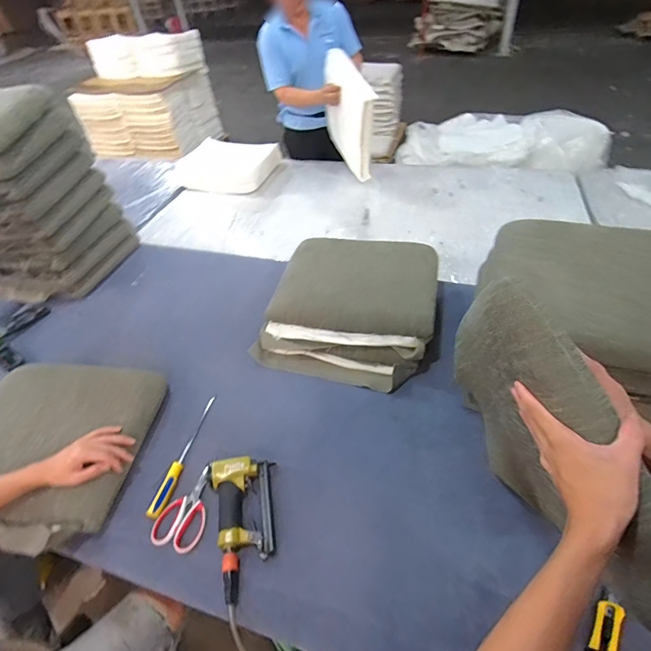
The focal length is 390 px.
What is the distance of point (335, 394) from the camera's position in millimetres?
1002

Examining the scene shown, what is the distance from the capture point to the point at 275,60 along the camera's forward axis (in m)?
2.175

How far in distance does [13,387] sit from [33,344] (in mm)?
224

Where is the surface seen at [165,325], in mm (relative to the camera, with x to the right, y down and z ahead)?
(-501, 1, 1226)

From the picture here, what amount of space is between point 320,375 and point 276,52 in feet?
6.520

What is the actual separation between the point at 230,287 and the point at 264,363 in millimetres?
330

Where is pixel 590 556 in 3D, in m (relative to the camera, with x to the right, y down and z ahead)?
(0.244, 0.213, 0.361)

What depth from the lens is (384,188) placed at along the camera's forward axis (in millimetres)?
2178

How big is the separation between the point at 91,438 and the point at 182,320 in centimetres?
46.0

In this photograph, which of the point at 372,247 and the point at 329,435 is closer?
the point at 329,435

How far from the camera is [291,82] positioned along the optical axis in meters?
2.196

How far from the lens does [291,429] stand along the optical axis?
3.078 feet

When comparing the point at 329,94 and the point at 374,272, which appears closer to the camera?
the point at 374,272

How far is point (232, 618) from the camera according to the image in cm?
67.7

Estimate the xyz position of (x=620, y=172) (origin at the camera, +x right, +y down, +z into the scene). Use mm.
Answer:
(1590, -826, 2110)

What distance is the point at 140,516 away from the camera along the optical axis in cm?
81.4

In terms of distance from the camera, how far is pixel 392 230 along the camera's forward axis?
1.778 meters

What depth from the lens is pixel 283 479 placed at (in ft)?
2.760

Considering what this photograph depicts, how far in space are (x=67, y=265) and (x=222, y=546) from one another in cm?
108.6

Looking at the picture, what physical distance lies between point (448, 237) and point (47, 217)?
4.929 ft

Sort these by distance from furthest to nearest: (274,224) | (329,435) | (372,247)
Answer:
(274,224) > (372,247) > (329,435)

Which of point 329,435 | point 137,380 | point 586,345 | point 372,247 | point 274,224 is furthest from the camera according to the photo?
point 274,224
